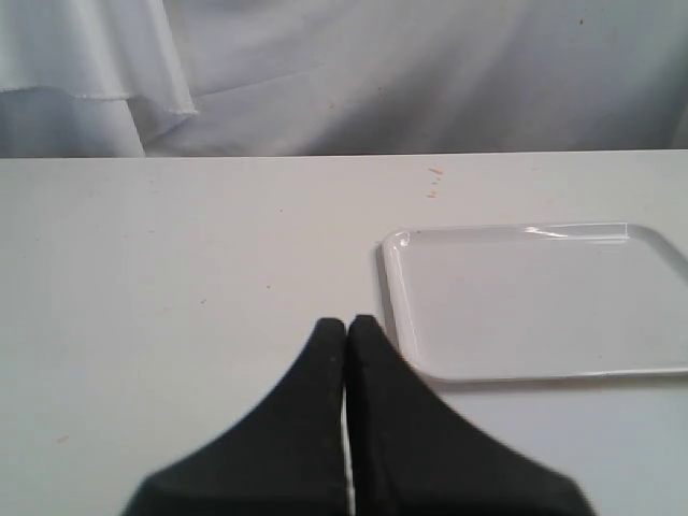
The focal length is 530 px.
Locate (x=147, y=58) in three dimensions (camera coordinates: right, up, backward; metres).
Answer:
(-0.274, 0.248, -0.755)

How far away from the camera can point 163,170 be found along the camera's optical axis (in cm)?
67.9

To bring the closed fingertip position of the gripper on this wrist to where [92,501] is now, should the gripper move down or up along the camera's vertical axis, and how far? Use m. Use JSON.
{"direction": "down", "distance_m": 0.116}

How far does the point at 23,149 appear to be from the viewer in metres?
0.80

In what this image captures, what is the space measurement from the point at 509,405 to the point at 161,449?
8.57 inches

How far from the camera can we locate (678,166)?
65.2cm

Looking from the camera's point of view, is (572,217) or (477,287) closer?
(477,287)

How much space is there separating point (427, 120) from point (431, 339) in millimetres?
498

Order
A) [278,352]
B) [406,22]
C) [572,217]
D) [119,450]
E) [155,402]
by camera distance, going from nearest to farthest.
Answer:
[119,450], [155,402], [278,352], [572,217], [406,22]

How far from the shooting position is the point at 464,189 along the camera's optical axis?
61.2cm

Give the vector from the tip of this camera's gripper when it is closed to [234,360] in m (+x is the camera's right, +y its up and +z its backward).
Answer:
(-0.079, -0.059, -0.263)

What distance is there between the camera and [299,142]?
2.750 feet

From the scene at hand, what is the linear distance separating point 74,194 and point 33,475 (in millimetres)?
389

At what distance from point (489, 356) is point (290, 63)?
0.56 meters

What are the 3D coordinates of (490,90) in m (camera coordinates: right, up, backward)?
(0.224, 0.216, -0.800)

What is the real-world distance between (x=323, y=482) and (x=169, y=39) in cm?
79.3

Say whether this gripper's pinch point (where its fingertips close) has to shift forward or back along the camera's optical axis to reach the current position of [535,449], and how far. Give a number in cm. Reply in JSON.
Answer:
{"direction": "forward", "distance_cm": 19.4}

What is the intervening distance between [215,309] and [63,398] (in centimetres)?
12.2

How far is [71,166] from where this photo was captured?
696 millimetres

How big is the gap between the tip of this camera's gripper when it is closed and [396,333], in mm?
288

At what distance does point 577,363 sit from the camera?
1.218 feet

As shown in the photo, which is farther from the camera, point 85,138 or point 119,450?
point 85,138

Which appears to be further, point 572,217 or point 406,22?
point 406,22

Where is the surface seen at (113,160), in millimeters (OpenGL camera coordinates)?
(-303, 97, -707)

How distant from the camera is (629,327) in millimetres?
402

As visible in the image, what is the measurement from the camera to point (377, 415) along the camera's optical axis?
7.6cm

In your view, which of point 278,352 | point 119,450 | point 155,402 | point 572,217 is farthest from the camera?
point 572,217
